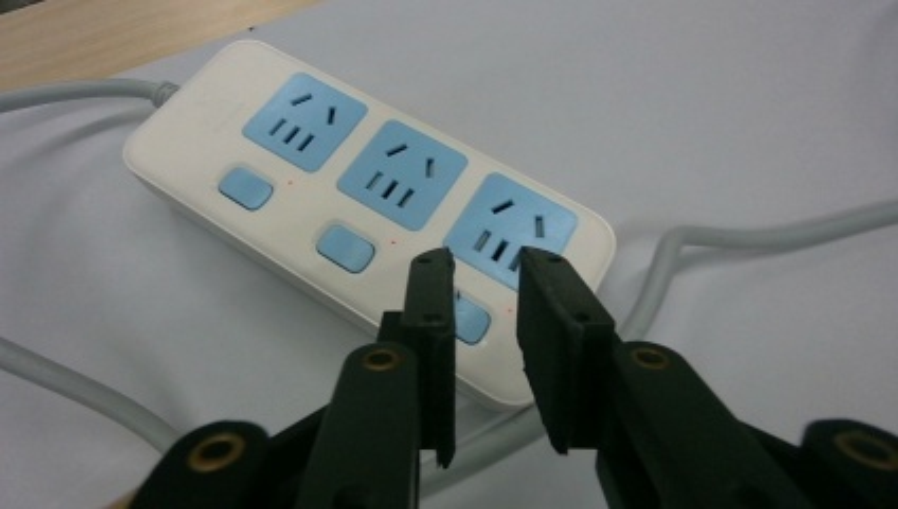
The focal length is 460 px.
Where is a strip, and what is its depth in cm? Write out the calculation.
Position in the image: (361, 213)
Opposite edges: (315, 294), (416, 121)
Size in pixels = sqrt((416 - 315)^2 + (294 - 121)^2) = 200 px
True size: about 7.0 cm
Depth = focal length * true size / size in pixels = 460 * 7.0 / 200 = 16.1 cm
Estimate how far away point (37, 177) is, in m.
0.187
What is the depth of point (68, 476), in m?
0.146
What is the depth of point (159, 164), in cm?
15.7
